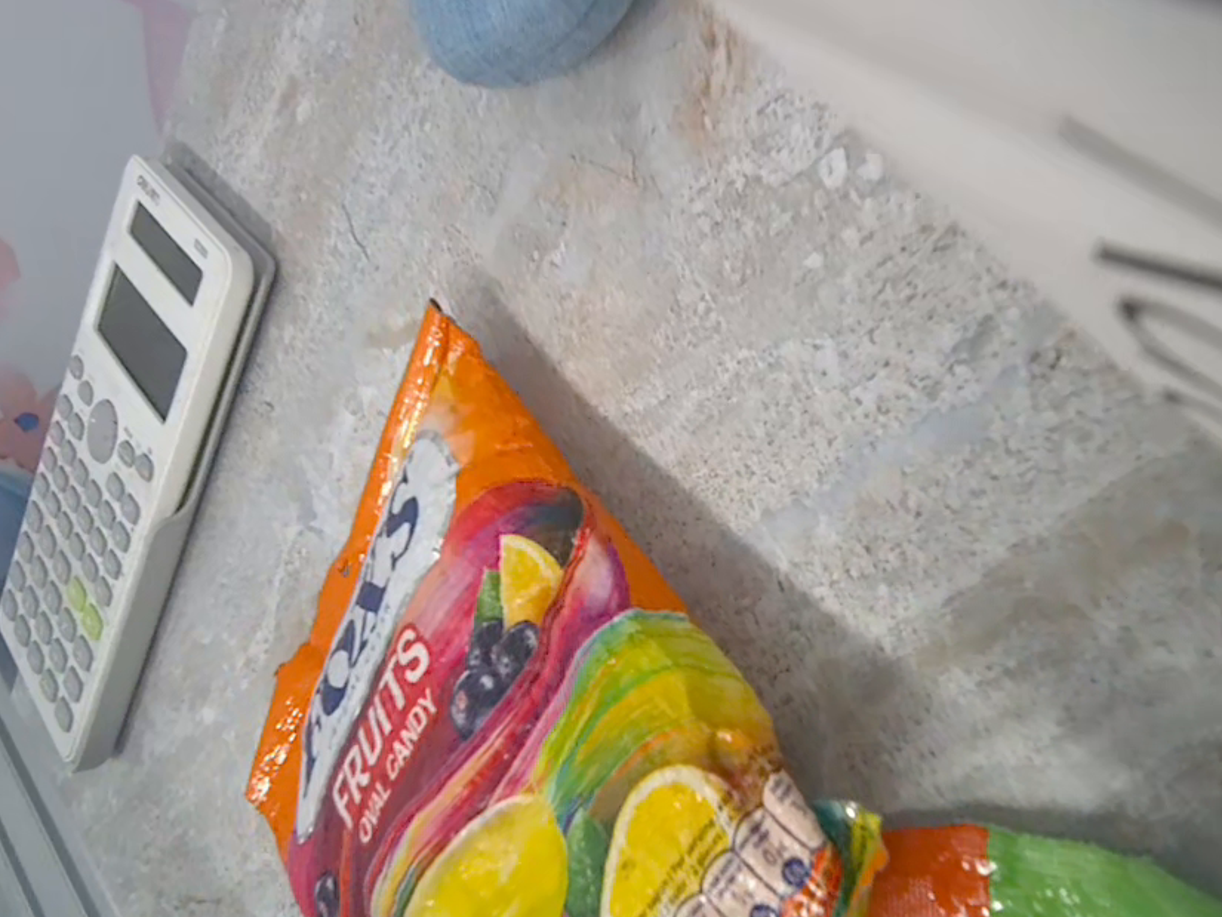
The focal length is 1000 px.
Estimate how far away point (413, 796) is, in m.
0.19
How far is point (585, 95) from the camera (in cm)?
21.3
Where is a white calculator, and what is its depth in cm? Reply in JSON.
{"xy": [185, 279], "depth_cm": 28.3}
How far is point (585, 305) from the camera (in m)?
0.21
